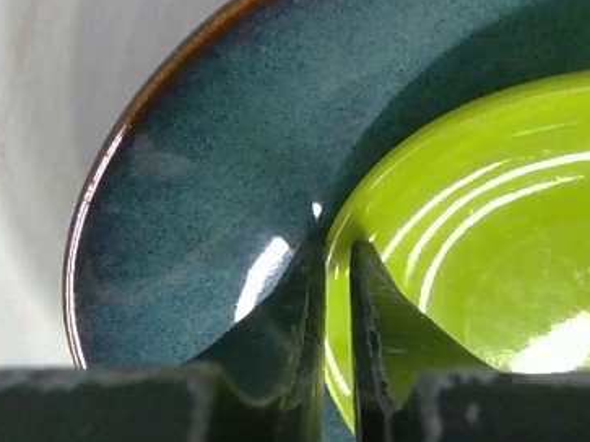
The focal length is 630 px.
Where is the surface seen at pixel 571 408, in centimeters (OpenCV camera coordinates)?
(1.5, 1.0, 3.3)

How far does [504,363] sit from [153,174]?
0.096m

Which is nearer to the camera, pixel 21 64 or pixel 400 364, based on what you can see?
pixel 400 364

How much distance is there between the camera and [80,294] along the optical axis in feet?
0.458

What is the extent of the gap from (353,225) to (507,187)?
33 mm

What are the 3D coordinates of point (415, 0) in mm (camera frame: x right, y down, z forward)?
(20, -37, 102)

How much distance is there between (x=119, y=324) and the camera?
0.146 metres

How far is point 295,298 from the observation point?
0.106 m

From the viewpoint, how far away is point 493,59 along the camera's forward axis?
0.109 m

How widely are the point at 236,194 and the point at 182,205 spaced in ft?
0.036

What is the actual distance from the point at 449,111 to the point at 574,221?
38mm

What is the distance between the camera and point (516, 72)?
11.1 cm

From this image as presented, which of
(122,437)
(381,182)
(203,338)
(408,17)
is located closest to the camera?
(122,437)

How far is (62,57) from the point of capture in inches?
5.28

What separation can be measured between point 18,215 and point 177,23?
6.7cm

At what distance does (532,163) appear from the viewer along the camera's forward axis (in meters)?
0.122

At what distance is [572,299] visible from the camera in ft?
0.466

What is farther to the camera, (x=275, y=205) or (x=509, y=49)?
(x=275, y=205)

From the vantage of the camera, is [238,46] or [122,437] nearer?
[122,437]

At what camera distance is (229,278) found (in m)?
0.143

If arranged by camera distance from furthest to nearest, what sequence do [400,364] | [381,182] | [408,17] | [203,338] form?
[203,338], [381,182], [408,17], [400,364]

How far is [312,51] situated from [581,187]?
6.2cm

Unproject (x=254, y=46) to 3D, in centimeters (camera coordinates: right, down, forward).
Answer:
(-0.7, -3.0, 10.8)
